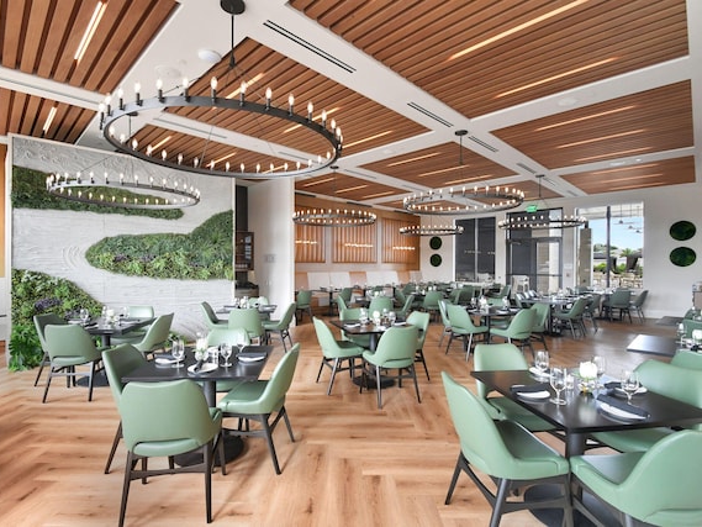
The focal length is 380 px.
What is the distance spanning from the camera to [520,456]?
2274mm

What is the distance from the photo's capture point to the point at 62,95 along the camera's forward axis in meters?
4.88

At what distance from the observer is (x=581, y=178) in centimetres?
1009

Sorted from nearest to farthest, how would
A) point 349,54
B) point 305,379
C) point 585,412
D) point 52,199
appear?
point 585,412 → point 349,54 → point 305,379 → point 52,199

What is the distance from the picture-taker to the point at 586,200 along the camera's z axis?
42.5 ft

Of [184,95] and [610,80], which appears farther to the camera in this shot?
[610,80]

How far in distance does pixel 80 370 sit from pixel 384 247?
11.3 m

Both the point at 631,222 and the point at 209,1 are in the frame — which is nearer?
the point at 209,1

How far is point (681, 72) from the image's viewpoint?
442cm

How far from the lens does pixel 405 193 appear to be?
1225 cm

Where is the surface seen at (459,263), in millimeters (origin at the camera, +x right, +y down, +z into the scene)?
(4586, 1, 16198)

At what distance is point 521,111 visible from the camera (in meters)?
5.63

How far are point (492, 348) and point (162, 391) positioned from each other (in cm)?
263

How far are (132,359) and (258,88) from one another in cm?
353

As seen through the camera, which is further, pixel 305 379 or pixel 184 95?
pixel 305 379

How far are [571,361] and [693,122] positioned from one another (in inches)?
166

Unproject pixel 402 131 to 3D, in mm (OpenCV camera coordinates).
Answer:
(887, -2276, 6578)

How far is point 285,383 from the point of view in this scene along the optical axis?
3.15 meters

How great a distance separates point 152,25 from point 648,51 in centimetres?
505

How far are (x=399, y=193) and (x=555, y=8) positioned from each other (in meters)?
8.95

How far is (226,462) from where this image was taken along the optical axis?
3.21 m

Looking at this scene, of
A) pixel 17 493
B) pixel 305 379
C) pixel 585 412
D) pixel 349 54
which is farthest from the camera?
pixel 305 379

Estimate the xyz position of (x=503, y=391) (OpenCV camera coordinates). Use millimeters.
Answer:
(1036, 871, 2597)
